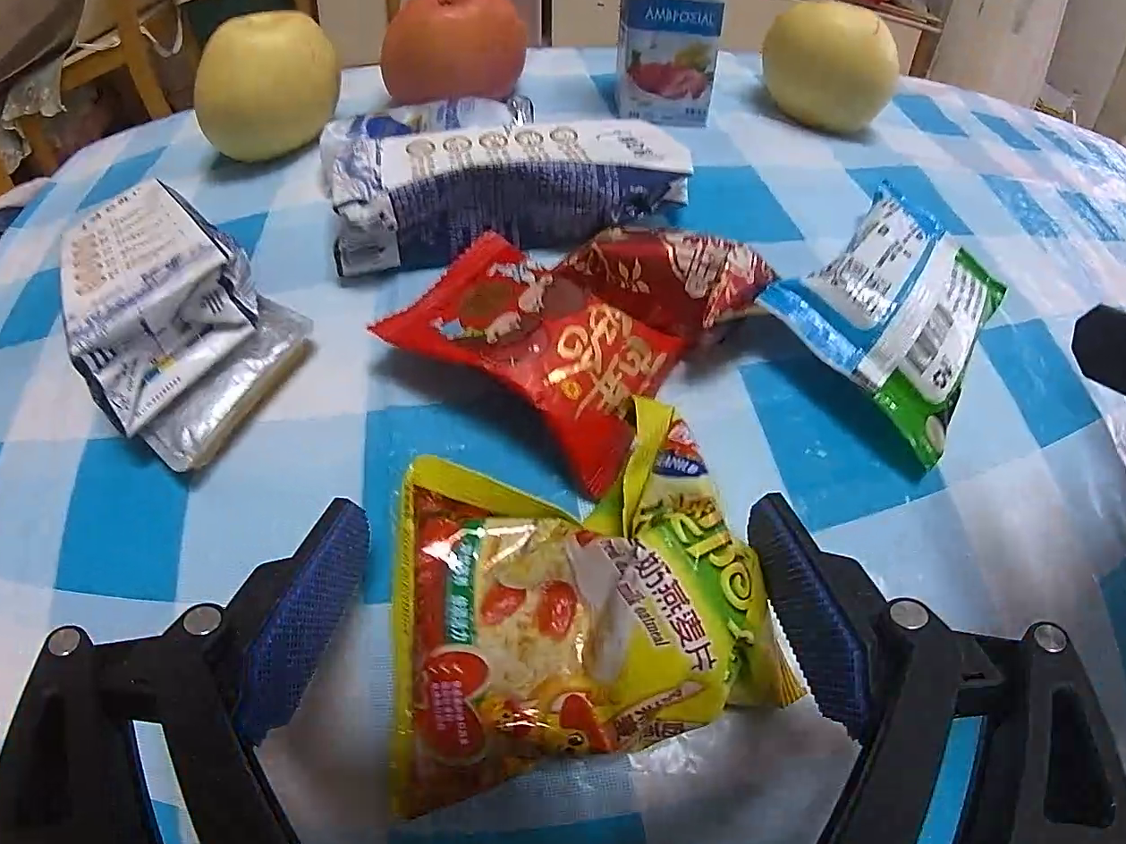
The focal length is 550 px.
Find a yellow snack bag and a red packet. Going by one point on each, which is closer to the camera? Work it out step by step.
Yellow snack bag: at (546, 632), depth ≈ 9.2 cm
Red packet: at (681, 281), depth ≈ 15.7 cm
Compare the depths: 9.2 < 15.7
Closer to the camera: yellow snack bag
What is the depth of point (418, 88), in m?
0.239
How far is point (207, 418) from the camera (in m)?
0.135
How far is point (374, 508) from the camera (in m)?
0.132
